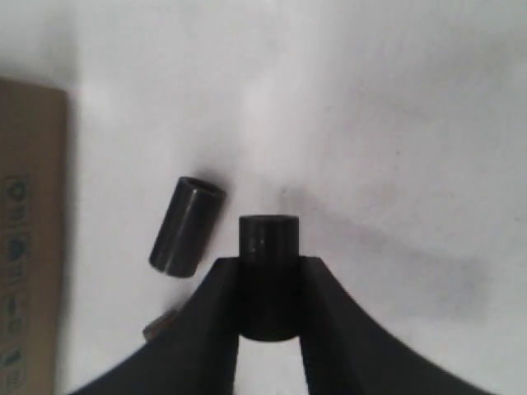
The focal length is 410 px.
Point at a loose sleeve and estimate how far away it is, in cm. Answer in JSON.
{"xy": [187, 228], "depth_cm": 13.3}
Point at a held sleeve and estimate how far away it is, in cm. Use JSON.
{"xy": [268, 248], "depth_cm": 10.8}
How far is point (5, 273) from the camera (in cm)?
13.3
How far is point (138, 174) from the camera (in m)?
0.15
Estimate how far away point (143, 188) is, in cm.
14.8
